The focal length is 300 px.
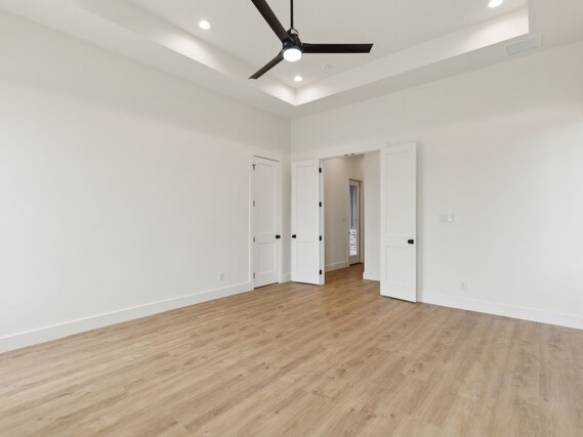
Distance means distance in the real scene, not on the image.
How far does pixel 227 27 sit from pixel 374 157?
4131mm

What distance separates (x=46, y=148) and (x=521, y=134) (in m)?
5.71

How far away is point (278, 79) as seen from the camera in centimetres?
520

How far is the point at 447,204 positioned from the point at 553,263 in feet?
4.65

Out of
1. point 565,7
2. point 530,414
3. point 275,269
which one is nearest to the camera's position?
point 530,414

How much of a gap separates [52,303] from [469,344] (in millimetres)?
4499

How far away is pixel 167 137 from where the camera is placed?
4.33 metres

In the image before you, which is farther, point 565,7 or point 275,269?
point 275,269

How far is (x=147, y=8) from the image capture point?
3.42 meters

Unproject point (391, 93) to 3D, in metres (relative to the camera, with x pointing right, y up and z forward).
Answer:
(1.68, 2.10, 5.10)

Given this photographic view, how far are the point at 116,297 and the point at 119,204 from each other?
1.18m

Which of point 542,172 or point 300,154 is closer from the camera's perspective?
point 542,172

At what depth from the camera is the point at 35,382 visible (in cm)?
242

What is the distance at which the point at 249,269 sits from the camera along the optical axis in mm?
5484

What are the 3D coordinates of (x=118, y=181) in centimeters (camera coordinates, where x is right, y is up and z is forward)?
(-221, 47, 381)

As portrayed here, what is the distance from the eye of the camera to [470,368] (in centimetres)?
266

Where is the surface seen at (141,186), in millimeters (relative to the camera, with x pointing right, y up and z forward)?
(-2027, 429, 4037)

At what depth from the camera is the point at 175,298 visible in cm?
439

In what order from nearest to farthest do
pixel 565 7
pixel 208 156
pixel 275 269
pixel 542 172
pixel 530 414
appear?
pixel 530 414, pixel 565 7, pixel 542 172, pixel 208 156, pixel 275 269

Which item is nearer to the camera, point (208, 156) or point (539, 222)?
point (539, 222)

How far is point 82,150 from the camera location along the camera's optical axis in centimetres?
350

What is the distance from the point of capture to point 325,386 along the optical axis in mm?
2374

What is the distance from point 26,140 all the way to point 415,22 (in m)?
4.63
